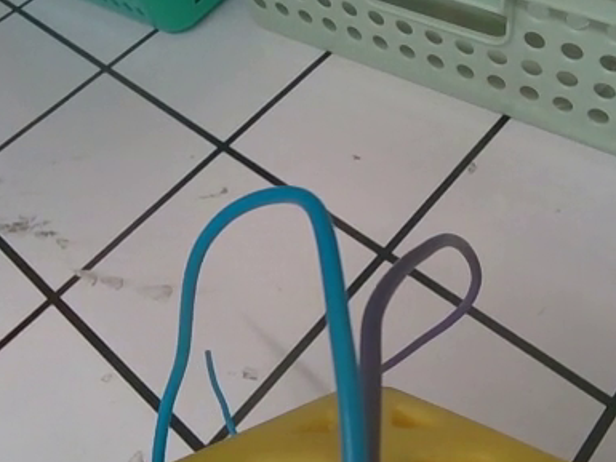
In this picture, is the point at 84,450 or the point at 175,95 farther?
the point at 175,95

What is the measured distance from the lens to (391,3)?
0.264 m

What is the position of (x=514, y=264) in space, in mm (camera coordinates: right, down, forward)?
(81, 13, 243)

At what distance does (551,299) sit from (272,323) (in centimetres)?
10.6

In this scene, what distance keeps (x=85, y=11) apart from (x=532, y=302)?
1.024ft

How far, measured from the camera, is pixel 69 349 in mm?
261

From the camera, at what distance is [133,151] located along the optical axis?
0.315 m

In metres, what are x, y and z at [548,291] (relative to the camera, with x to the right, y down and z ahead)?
(0.090, 0.023, 0.234)

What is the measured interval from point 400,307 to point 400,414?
162 mm

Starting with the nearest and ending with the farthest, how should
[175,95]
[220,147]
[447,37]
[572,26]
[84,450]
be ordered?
[572,26] < [84,450] < [447,37] < [220,147] < [175,95]

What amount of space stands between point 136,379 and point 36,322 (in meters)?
0.056

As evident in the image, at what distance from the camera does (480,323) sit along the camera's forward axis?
233 mm

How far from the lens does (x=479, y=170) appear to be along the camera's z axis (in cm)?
26.9

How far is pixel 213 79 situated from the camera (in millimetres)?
332

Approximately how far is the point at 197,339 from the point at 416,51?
156 mm

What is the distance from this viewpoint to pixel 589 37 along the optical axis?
0.213 metres

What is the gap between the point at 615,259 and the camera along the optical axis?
23.5 cm

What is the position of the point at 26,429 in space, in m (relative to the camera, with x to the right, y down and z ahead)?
(-0.105, 0.074, 0.246)

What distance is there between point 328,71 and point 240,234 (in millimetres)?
102

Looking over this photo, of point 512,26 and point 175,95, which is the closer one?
point 512,26

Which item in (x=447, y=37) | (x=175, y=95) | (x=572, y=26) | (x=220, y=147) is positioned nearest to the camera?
(x=572, y=26)

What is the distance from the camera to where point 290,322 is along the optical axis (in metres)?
0.249

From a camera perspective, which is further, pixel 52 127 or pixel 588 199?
pixel 52 127
